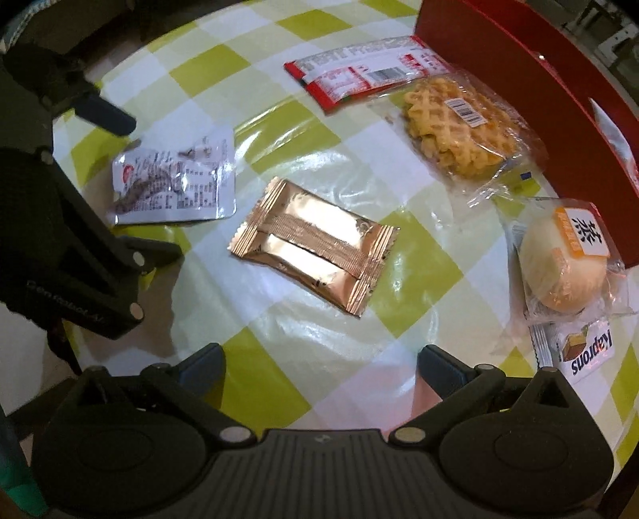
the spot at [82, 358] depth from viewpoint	139 mm.
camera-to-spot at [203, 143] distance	170 mm.
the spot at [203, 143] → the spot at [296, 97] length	73 mm.
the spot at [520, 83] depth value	148 mm.
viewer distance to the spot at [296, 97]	181 mm.
